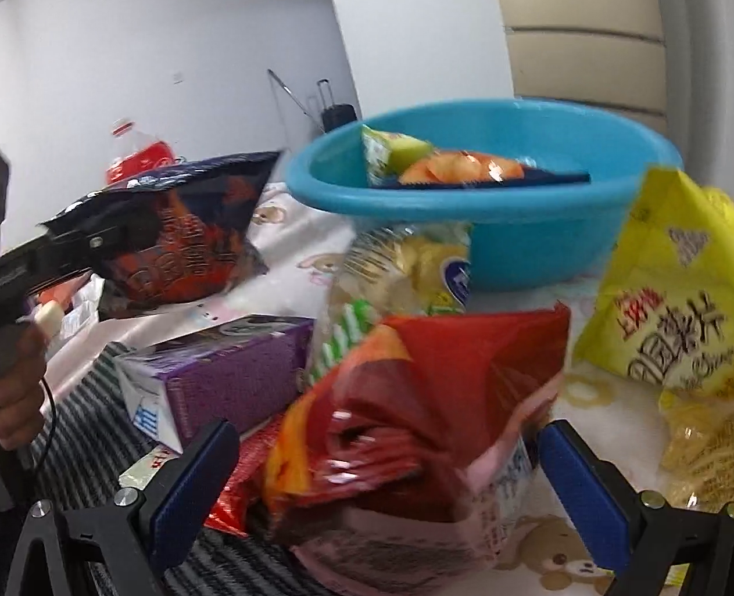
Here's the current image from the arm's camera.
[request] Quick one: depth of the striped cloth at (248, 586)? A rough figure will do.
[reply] 105 millimetres
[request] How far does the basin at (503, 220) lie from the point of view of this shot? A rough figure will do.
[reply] 150 millimetres
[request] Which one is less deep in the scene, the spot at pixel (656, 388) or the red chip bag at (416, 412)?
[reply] the red chip bag at (416, 412)
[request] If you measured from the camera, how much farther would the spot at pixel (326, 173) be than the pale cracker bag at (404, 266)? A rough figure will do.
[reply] 153 millimetres
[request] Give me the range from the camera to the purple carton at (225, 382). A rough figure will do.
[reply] 147 millimetres
